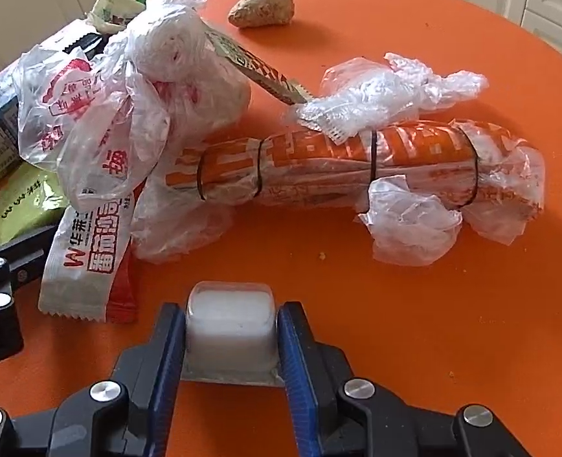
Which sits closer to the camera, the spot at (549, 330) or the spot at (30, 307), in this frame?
The spot at (549, 330).
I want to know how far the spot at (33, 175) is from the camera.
16 cm.
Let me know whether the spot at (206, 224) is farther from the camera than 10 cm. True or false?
True.
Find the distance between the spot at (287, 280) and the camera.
14 cm.
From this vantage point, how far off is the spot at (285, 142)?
14 cm.
